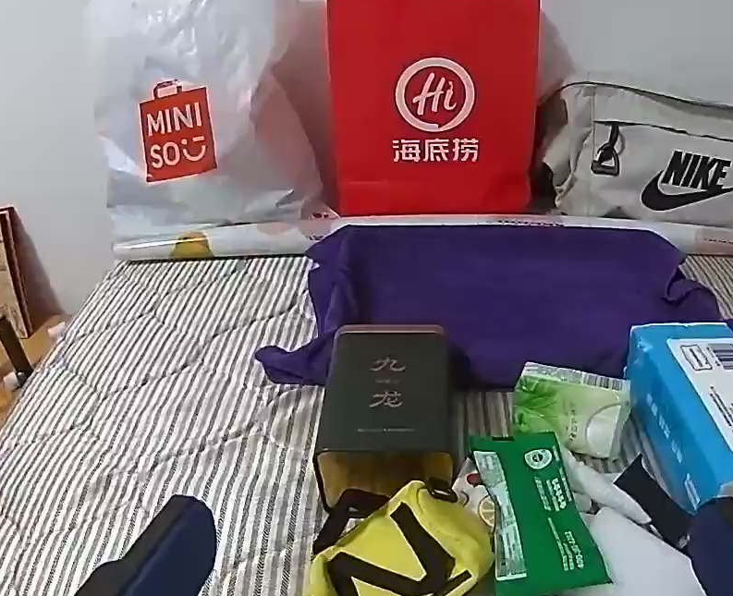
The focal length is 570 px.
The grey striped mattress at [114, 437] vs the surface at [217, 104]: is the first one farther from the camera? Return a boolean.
False
